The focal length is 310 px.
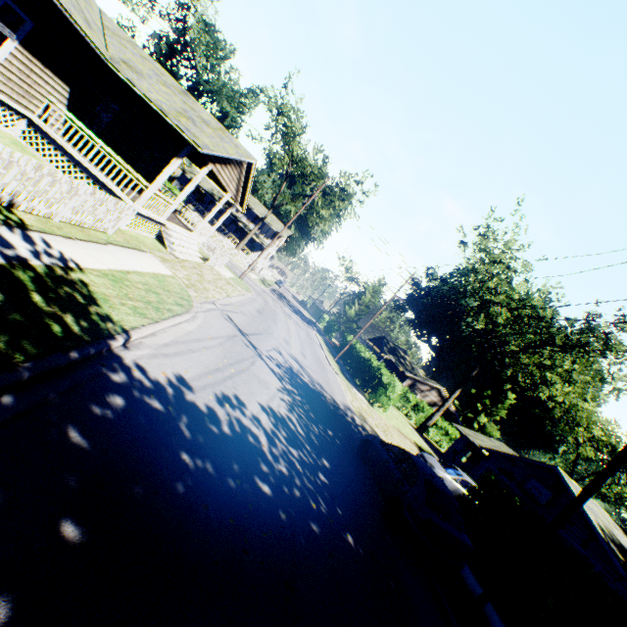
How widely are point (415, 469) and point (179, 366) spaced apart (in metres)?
7.09

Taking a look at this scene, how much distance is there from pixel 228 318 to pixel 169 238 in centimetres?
557

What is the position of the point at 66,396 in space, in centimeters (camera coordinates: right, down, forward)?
(-321, 107, 407)

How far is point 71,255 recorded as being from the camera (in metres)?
7.18

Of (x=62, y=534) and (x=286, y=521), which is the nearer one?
(x=62, y=534)

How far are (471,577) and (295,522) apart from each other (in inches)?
313

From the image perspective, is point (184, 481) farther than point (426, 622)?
No

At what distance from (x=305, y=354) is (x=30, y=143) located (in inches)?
671

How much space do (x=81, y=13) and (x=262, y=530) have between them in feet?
55.1

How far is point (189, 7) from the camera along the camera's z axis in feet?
224

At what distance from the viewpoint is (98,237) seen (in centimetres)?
980

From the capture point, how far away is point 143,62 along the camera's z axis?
14.8 m

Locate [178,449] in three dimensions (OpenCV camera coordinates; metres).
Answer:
(-2.06, 2.08, 4.80)

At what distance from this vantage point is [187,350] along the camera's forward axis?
7.96 meters

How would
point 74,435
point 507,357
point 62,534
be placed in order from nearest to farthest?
point 62,534, point 74,435, point 507,357

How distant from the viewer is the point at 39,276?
5.56 m

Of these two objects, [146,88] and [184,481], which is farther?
[146,88]

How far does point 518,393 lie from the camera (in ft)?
205

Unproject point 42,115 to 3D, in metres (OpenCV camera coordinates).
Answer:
(-10.55, -7.73, 12.21)

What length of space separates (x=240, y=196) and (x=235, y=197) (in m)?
0.76

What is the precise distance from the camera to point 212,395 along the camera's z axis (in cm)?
697

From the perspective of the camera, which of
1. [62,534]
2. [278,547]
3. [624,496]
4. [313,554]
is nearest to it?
[62,534]

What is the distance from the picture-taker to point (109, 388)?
477 centimetres
